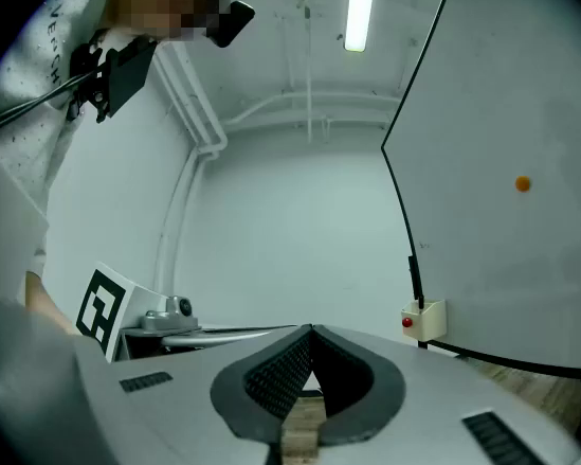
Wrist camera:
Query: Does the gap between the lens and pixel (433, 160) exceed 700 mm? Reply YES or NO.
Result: NO
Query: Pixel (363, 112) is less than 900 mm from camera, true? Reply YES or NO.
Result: NO
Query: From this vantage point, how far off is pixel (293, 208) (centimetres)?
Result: 192.4
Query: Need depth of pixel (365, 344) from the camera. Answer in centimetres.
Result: 6.4
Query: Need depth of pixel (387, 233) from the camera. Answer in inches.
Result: 64.7
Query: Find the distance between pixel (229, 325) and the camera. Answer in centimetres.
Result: 158.8
